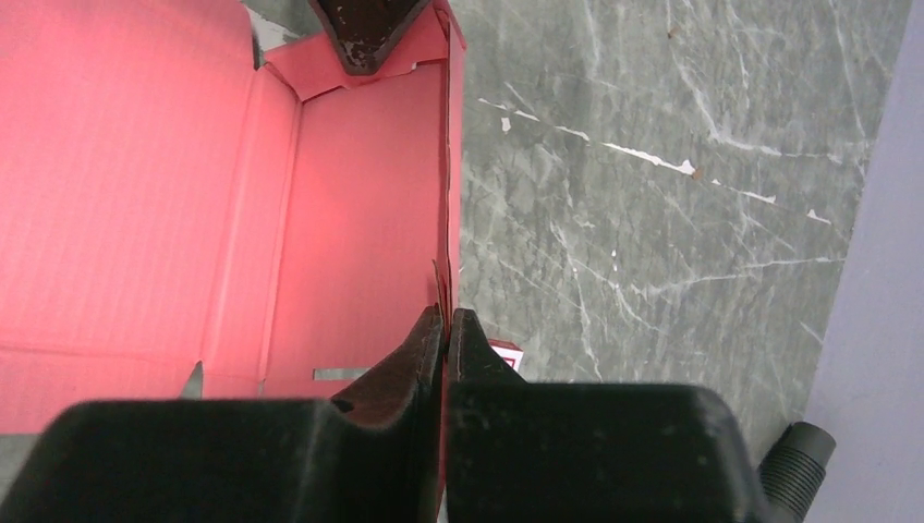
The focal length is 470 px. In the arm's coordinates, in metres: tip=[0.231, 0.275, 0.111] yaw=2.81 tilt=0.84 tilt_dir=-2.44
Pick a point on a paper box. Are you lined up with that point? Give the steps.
Paper box: at (229, 195)
Where the gripper would land, going straight down: (358, 264)
Gap right in the picture ~ -0.056 m
Gap up in the picture ~ 0.037 m
Picture right, in the arm's axes = (cos(yaw), sin(yaw)) = (cos(2.81), sin(2.81)) = (-0.946, 0.326)
Picture up, in the arm's axes = (-sin(yaw), cos(yaw)) = (-0.326, -0.946)
Move = gap right * picture right + gap up * picture up = -0.056 * (-0.946, 0.326) + 0.037 * (-0.326, -0.946) = (0.041, -0.053) m
Goal = tip + move = (0.231, 0.275) + (0.041, -0.053) = (0.272, 0.222) m
Distance to move = sqrt(0.041**2 + (-0.053)**2) = 0.067 m
Lined up (within 0.02 m)? 0.067 >= 0.02, so no
